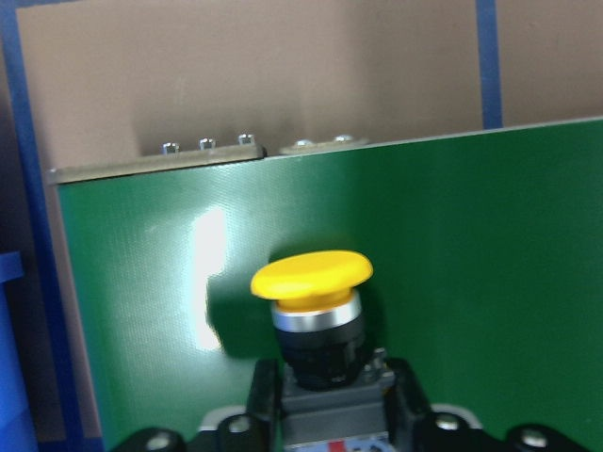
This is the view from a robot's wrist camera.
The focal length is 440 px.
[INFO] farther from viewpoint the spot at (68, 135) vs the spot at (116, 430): spot at (68, 135)
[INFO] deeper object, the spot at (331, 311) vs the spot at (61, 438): spot at (61, 438)
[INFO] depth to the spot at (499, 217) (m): 0.161
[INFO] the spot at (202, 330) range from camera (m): 0.165
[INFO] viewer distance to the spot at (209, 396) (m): 0.168
